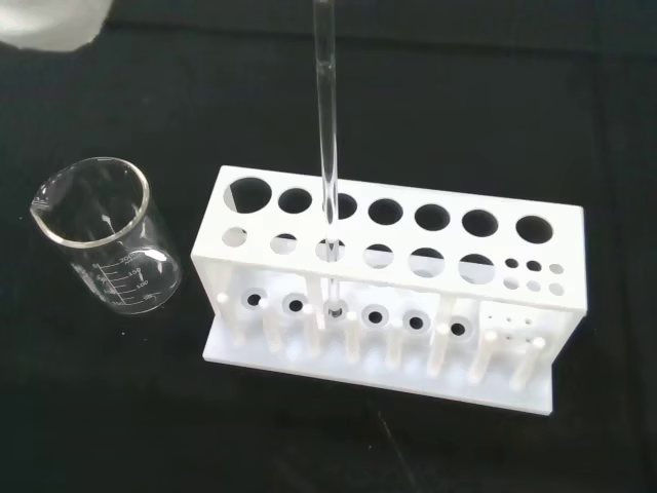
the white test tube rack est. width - 13.1 cm
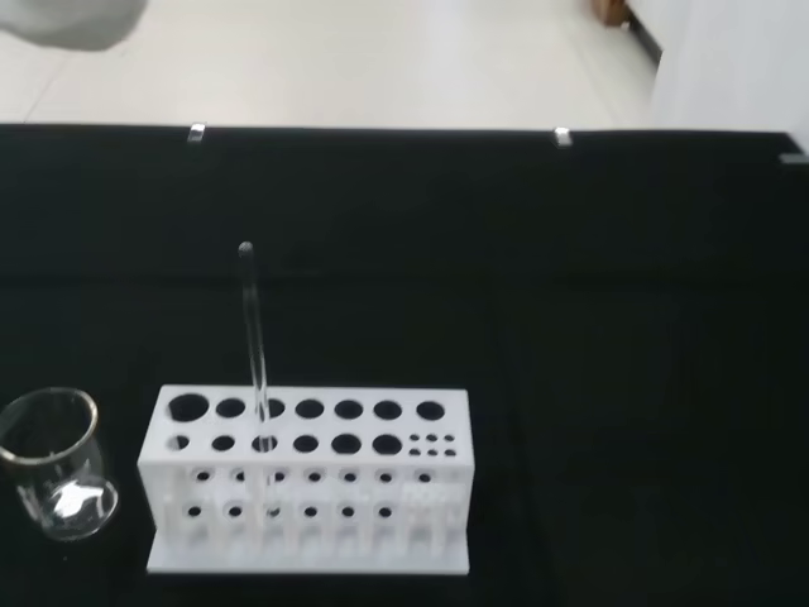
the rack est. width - 13.2 cm
